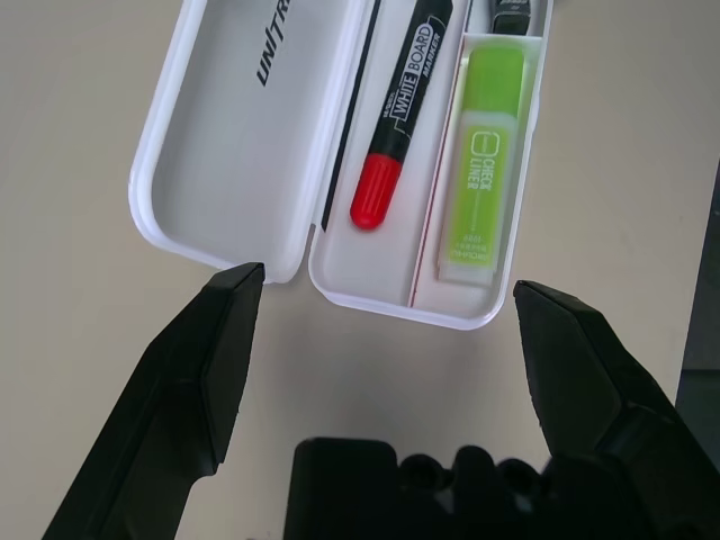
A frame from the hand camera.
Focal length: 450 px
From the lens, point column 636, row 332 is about 179 mm away.
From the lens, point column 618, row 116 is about 199 mm away.
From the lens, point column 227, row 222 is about 164 mm away.
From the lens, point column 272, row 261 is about 188 mm away.
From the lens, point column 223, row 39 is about 153 mm away.
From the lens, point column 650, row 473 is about 71 mm away.
